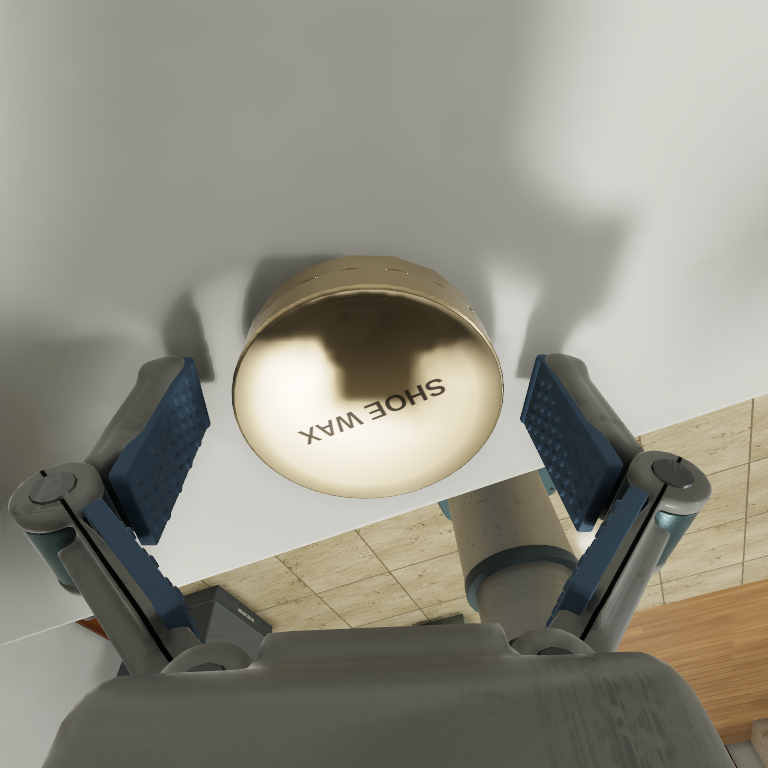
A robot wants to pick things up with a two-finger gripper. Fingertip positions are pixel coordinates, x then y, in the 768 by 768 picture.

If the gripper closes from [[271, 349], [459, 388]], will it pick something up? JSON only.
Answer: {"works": false, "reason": "too_narrow"}

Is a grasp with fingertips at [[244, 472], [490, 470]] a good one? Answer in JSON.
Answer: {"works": false, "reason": "slips"}

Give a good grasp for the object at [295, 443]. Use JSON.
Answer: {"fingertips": [[218, 380], [509, 369]]}

